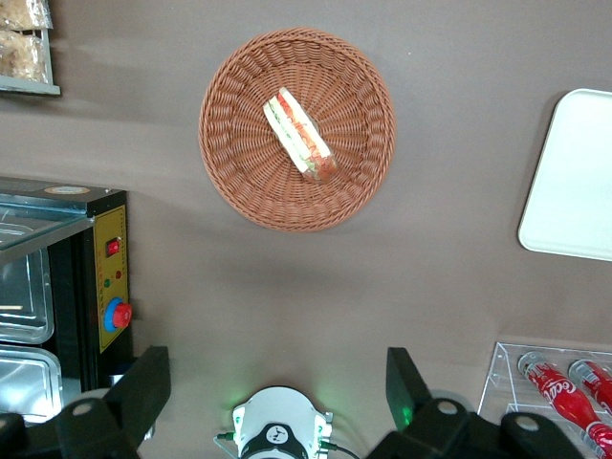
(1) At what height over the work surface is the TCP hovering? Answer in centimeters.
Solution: ~48.0 centimetres
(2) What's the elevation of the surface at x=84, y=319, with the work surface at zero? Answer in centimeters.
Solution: ~13.6 centimetres
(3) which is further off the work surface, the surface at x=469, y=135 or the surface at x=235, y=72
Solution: the surface at x=235, y=72
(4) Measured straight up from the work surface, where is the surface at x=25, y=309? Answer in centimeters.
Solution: ~14.2 centimetres
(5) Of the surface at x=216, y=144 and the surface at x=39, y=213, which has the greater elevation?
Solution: the surface at x=39, y=213
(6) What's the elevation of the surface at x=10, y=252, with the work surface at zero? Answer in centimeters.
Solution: ~27.2 centimetres
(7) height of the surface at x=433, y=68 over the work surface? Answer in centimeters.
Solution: ~0.0 centimetres
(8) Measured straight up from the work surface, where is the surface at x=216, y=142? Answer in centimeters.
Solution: ~3.3 centimetres
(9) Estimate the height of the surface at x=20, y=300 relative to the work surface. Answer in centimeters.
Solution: ~14.2 centimetres
